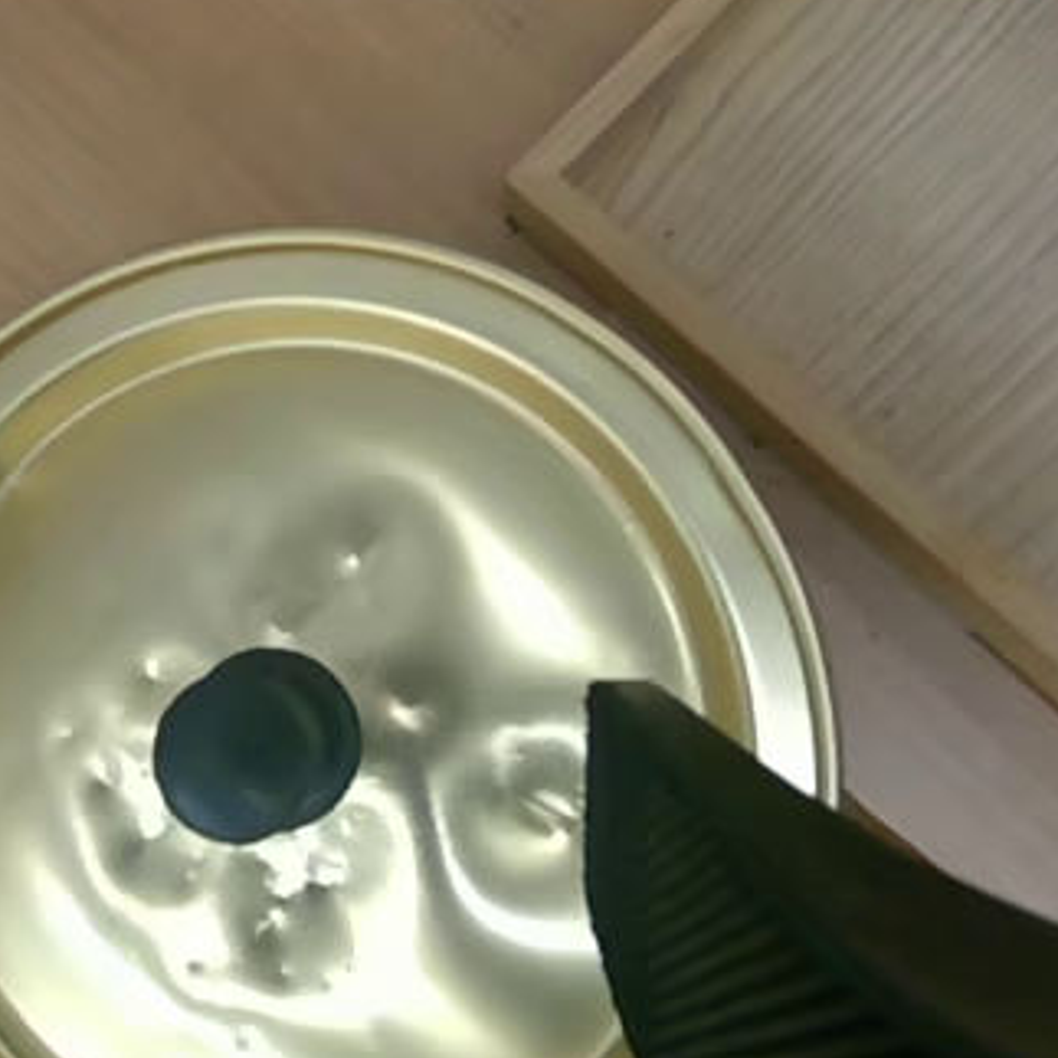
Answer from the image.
- Want the lid farther from the image centre? Push it from which side, left or right?
[a] right
[b] left
- [a] right
- If the image is split into two equal columns numbered 0 and 1 from the right, which holds the tray near (994, 234), column 1 or column 0?
[a] column 1
[b] column 0
- [b] column 0
- With columns numbered from the left edge, is the column shift that would bring the lid to the centre negative or positive?
[a] positive
[b] negative
- [a] positive
